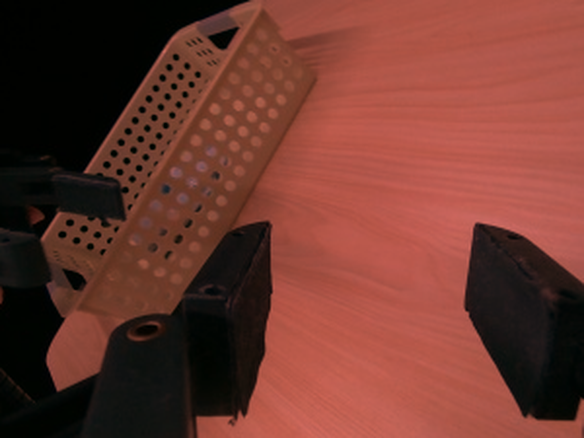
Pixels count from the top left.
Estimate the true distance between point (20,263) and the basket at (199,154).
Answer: roughly 18.1 centimetres
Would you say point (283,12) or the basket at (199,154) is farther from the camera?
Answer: point (283,12)
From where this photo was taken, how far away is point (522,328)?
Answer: roughly 7.4 centimetres
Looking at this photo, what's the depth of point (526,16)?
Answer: roughly 25.1 centimetres
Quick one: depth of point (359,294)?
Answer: roughly 24.5 centimetres
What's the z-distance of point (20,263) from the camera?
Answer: roughly 18.2 centimetres
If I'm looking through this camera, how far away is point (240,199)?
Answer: roughly 37.8 centimetres
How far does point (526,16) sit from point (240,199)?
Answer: roughly 25.3 centimetres
